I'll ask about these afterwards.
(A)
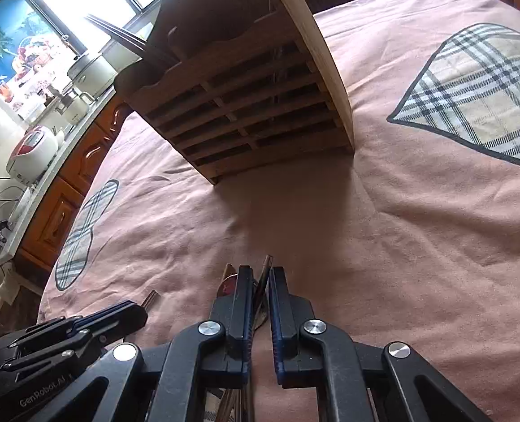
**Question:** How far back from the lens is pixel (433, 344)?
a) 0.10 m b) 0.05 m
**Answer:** a

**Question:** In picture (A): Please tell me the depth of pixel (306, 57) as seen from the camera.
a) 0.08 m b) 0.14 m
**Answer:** b

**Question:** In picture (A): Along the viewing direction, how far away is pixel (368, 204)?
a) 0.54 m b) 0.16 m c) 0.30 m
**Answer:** b

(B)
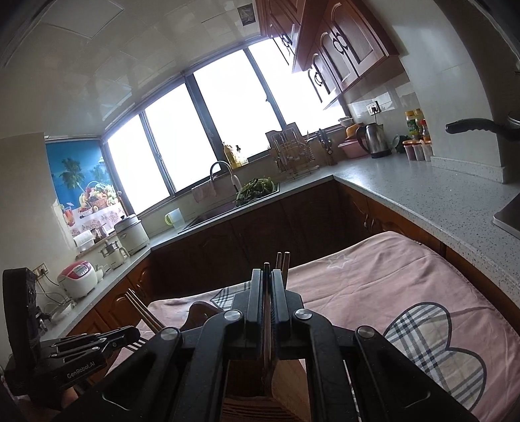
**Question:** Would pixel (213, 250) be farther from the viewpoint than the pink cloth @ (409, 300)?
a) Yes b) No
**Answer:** a

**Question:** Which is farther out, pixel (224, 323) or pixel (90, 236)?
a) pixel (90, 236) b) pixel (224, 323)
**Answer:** a

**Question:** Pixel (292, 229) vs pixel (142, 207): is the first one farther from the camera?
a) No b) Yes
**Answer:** a

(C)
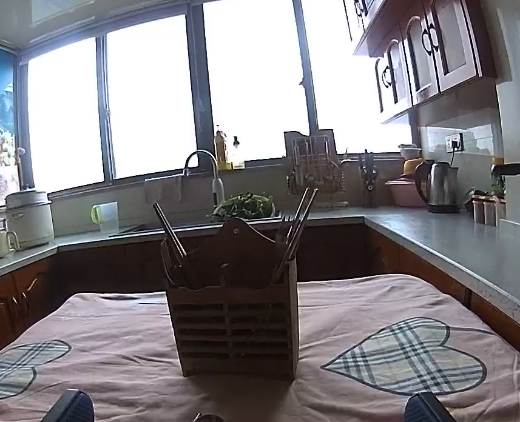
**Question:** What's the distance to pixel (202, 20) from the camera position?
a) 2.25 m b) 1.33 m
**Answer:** a

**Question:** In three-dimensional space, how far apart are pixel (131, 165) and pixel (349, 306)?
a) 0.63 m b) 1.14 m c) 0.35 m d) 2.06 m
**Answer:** d

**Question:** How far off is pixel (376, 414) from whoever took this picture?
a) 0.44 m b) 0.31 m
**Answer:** b

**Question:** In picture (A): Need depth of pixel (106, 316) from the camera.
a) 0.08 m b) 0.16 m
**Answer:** b

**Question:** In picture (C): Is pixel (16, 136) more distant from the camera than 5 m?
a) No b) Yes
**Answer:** a

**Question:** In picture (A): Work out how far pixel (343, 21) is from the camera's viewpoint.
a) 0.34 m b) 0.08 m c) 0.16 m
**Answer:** a

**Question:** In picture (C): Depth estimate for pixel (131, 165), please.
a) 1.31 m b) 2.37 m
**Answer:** b

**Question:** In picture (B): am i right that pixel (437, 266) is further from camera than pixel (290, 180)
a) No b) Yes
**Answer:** a

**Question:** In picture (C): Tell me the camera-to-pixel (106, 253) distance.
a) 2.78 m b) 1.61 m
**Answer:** b

